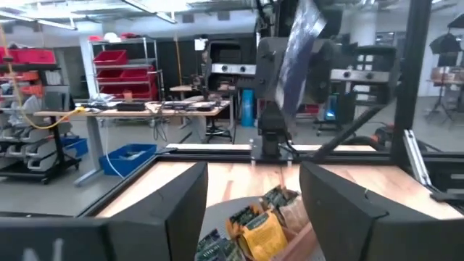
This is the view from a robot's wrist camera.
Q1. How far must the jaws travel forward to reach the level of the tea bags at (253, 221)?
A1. About 6.7in along the axis.

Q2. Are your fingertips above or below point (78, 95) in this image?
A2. In the image, the fingertips are below point (78, 95).

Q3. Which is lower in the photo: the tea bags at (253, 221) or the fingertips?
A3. The tea bags at (253, 221) is lower in the photo.

